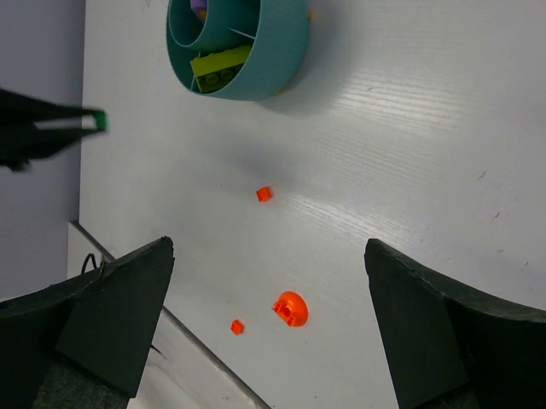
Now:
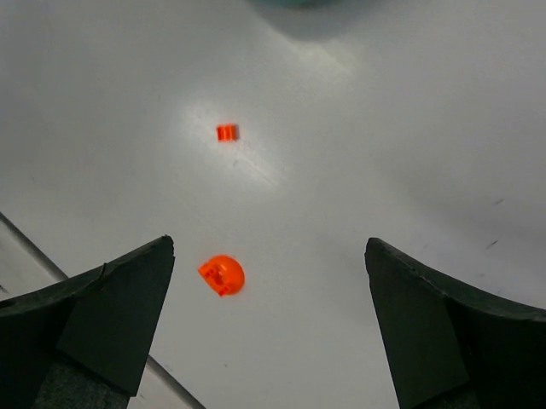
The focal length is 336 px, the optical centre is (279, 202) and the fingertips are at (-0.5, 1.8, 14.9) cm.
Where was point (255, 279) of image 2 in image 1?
[316, 307]
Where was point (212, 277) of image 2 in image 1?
[281, 311]
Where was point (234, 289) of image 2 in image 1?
[300, 318]
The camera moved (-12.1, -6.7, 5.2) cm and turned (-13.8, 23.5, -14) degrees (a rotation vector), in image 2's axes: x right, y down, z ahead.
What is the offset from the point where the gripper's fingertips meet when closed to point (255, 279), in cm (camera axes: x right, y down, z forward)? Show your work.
Same point in image 1: (316, 307)
Lens distortion: small
Corrected for the turn = (316, 307) rotated by (13.8, -23.5, 14) degrees = (160, 214)
Shift in x = 160 - 255 = -95 px
Pixels from centre = 160 - 279 = -119 px
Depth = (focal length · move right - pixels from centre · move ahead) / shift = (336 · (-12.1) - (-119) · 5.2) / (-95) = (-4065.6 - (-618.8)) / (-95) = -3446.8 / (-95) = 36.3 cm
Right of the camera = (x - centre x) · depth / focal length = (255 - 279) · 36.3 / 336 = -2.6 cm
Down from the camera = (y - centre y) · depth / focal length = (279 - 202) · 36.3 / 336 = 8.3 cm
From the fingertips = (right, down, depth) - fingertips = (-2.6, 8.3, 36.3) - (-0.5, 1.8, 14.9) = (-2.1, 6.5, 21.4) cm
Between the fingers? no
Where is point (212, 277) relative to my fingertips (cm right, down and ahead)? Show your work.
Same point in image 1: (281, 311)
Lens distortion: small
Corrected for the turn = (281, 311) rotated by (13.8, -23.5, 14) degrees = (121, 212)
Shift in x = 121 - 212 = -91 px
Pixels from centre = 121 - 279 = -158 px
Depth = (focal length · move right - pixels from centre · move ahead) / shift = (336 · (-12.1) - (-158) · 5.2) / (-91) = (-4065.6 - (-821.6)) / (-91) = -3244 / (-91) = 35.6 cm
Right of the camera = (x - centre x) · depth / focal length = (212 - 279) · 35.6 / 336 = -7.1 cm
Down from the camera = (y - centre y) · depth / focal length = (277 - 202) · 35.6 / 336 = 7.9 cm
From the fingertips = (right, down, depth) - fingertips = (-7.1, 7.9, 35.6) - (-0.5, 1.8, 14.9) = (-6.6, 6.1, 20.7) cm
Between the fingers? no
